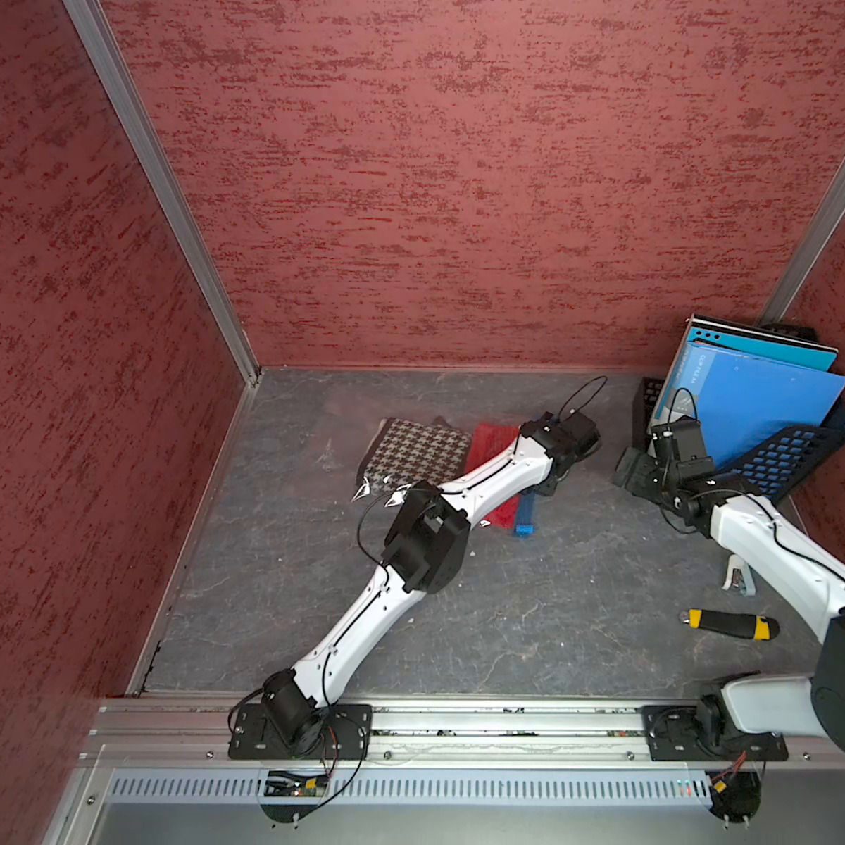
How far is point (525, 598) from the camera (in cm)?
88.8
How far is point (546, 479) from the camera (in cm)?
76.9
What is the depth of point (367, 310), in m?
1.12
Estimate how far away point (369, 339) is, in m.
1.19
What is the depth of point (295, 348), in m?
1.22
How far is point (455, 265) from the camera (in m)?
1.03
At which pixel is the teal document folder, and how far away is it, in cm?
(701, 332), 87.6 cm
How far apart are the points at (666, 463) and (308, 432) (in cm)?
75.2
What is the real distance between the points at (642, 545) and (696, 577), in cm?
10.6
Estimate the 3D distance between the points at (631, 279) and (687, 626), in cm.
66.9
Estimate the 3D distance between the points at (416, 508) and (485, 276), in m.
0.57
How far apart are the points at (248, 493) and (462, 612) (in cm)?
49.0
